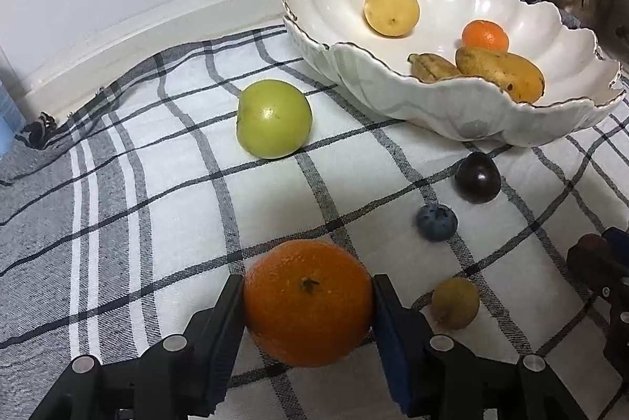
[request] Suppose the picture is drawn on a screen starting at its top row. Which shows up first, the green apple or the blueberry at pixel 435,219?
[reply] the green apple
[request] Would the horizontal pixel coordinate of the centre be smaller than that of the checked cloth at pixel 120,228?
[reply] no
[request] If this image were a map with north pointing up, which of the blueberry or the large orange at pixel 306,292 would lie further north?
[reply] the blueberry
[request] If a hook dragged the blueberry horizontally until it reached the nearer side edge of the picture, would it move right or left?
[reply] right
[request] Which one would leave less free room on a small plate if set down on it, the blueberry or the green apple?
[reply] the green apple
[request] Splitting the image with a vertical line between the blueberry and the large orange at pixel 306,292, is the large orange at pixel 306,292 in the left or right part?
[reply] left
